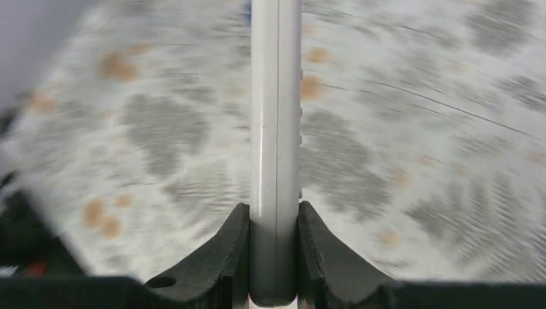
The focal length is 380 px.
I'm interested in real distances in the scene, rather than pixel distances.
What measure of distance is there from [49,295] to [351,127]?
0.373 metres

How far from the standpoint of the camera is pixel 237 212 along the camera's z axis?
12.8 cm

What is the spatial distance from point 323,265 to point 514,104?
32.9cm

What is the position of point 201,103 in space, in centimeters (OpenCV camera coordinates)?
(-9.0, -6.3, 47.9)

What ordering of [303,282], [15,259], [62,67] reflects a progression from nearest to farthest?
[303,282] → [15,259] → [62,67]

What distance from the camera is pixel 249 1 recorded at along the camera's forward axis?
19.16 inches

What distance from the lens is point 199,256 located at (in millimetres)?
91

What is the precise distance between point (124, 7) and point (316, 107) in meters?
0.371

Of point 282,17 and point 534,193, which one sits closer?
point 282,17

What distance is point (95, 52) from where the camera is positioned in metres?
0.591

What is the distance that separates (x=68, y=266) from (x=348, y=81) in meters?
0.432

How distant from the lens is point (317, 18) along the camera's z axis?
43.9 cm

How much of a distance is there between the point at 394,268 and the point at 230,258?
0.290m

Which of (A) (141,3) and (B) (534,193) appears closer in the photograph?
(B) (534,193)

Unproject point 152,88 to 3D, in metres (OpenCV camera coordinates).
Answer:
(-0.164, -0.089, 0.521)

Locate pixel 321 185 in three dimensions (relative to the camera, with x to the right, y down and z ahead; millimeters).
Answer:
(49, 32, 388)

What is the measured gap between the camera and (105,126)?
0.541m

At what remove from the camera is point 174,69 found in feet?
1.678

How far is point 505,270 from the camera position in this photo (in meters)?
0.305

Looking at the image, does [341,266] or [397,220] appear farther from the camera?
[397,220]

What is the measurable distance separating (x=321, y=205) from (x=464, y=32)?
0.219m

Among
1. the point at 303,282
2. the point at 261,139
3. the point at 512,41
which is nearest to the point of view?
the point at 303,282

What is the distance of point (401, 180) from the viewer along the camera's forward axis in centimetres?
35.6
